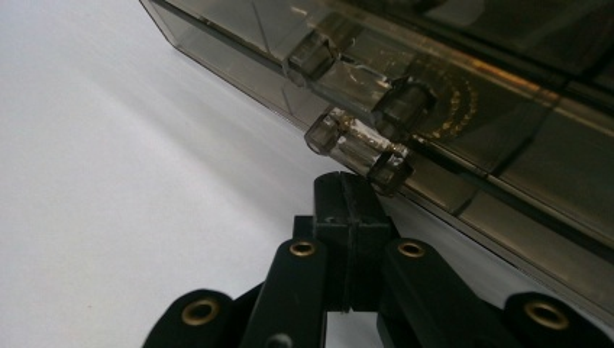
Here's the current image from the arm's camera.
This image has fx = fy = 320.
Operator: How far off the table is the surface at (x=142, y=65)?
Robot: 0 millimeters
